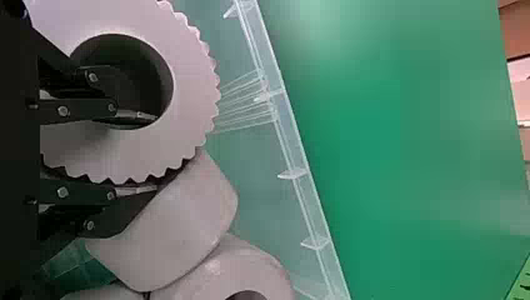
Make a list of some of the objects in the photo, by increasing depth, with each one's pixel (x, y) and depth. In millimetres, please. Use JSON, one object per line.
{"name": "clear plastic bin", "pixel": [255, 140], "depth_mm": 174}
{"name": "clear plastic bin", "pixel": [71, 269], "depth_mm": 211}

